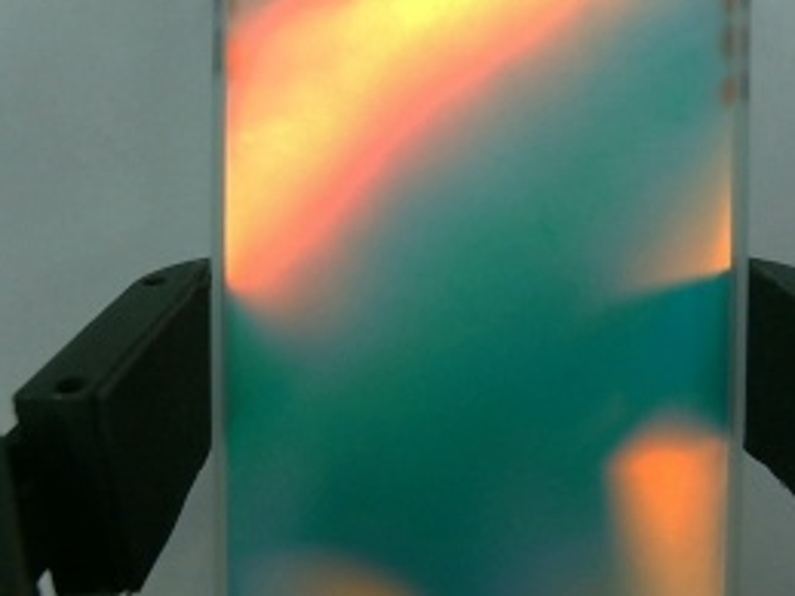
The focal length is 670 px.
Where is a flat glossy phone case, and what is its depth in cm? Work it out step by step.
Location: (480, 262)
Edge pixels: (222, 248), (735, 248)
Span in pixels = 735 − 222 = 513 px
Actual span ≈ 6.2 cm
Distance = focal length × actual span ÷ span in pixels = 670 × 6.2 ÷ 513 = 8.1 cm
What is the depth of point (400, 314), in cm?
7.9
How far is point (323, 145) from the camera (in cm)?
7.9
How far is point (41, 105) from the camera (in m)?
0.123
